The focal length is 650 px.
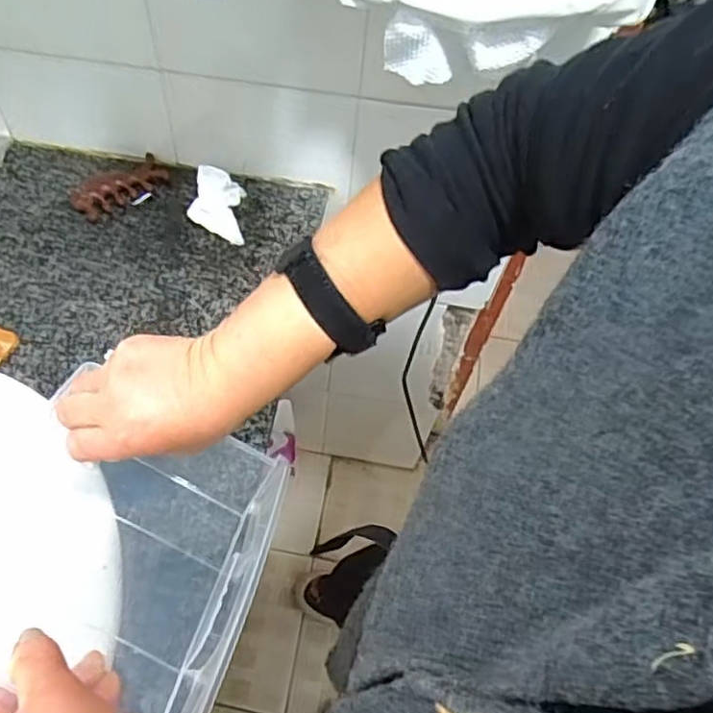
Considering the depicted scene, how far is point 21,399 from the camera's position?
592mm

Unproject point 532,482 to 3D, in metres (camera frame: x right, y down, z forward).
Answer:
(0.060, 0.044, 0.229)

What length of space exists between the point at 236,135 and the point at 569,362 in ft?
1.857

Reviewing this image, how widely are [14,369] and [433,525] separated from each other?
49.1cm

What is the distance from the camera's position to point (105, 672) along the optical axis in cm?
33.6

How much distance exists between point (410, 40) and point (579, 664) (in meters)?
0.461

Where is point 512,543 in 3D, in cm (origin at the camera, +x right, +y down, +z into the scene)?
(5.3, 6.5, 22.6)

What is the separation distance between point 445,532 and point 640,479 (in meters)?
0.095

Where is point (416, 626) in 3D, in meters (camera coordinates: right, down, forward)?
(0.024, 0.111, 0.263)

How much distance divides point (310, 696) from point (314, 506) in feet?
1.209

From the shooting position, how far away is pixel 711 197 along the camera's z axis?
216 mm

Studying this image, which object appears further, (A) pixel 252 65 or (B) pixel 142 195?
(B) pixel 142 195

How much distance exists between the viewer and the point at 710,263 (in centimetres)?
21.1

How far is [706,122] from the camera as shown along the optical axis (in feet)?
0.745

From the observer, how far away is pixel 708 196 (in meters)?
0.216

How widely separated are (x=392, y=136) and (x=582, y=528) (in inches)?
22.18

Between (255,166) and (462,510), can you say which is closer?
(462,510)

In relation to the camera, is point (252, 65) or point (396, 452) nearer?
point (252, 65)

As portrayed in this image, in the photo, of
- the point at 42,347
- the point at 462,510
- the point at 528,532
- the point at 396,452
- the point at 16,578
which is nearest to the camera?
the point at 528,532

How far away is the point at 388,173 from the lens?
361 millimetres

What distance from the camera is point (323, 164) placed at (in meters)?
0.736

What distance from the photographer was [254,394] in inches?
15.16

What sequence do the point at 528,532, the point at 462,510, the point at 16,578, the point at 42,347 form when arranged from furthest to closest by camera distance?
the point at 42,347, the point at 16,578, the point at 462,510, the point at 528,532
